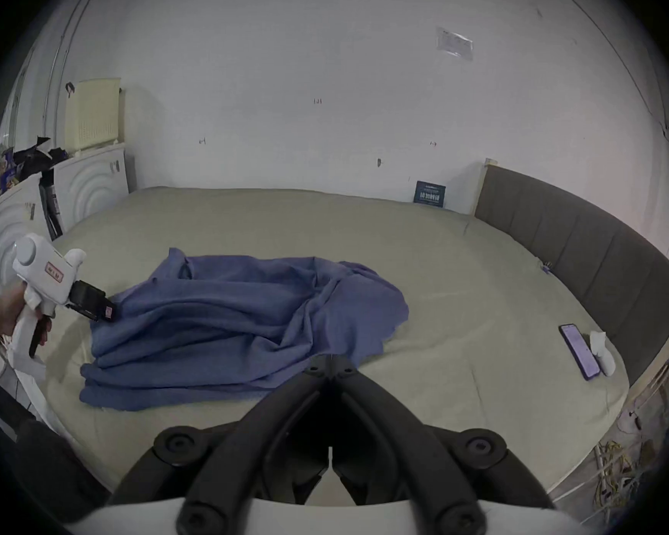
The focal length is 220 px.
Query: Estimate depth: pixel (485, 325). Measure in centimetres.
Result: 33.3cm.
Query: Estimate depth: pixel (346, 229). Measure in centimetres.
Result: 64.5cm.
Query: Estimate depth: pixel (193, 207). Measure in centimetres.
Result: 72.9cm.
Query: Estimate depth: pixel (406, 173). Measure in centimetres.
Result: 102.9cm.
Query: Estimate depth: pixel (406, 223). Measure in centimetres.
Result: 75.1cm.
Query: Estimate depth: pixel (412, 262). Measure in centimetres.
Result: 50.7cm.
